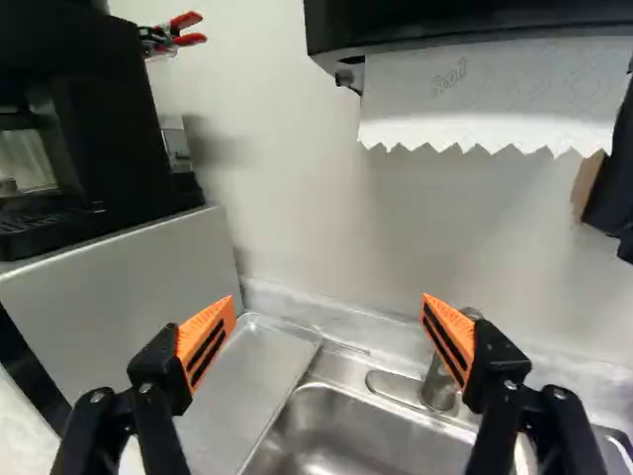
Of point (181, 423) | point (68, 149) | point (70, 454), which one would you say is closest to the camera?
point (70, 454)

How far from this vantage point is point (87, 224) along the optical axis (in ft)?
1.069

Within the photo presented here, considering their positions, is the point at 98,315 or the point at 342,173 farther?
the point at 342,173

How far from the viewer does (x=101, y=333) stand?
0.335 metres

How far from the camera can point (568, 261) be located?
0.366 m

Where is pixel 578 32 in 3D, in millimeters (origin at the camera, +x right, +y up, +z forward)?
(169, 146, 146)

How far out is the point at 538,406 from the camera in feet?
0.329

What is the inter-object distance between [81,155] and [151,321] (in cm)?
26.9

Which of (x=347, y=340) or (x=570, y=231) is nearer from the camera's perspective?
(x=570, y=231)

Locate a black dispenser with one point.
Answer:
(466,23)

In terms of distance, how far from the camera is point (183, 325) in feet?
0.470

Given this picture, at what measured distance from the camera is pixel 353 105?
1.321ft

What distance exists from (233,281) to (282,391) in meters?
0.270

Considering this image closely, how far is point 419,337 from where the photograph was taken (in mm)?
498

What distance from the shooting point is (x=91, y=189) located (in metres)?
0.323

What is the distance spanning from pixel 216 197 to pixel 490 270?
2.056 feet

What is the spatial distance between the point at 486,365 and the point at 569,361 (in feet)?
1.595

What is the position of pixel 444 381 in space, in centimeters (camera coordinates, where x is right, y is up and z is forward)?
(18.8, -21.0, 37.1)
